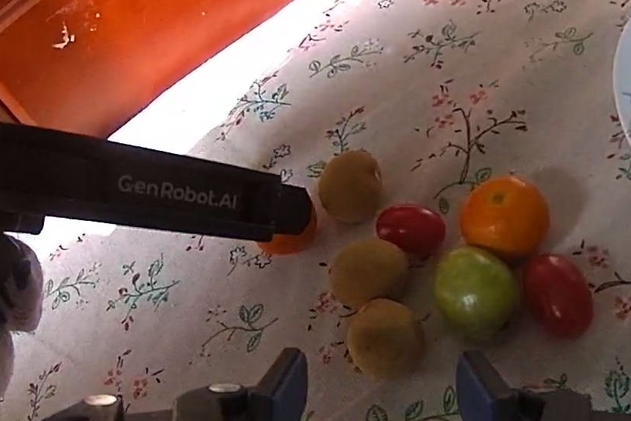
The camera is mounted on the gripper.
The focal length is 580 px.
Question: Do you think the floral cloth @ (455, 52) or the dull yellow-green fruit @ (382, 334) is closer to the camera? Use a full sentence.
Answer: Comparing the floral cloth @ (455, 52) and the dull yellow-green fruit @ (382, 334), the smaller distance from the camera belongs to the dull yellow-green fruit.

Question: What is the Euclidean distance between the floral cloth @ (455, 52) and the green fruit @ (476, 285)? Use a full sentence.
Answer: The estimated distance from the green fruit @ (476, 285) to the floral cloth @ (455, 52) is 159 mm.

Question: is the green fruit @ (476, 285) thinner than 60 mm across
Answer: yes

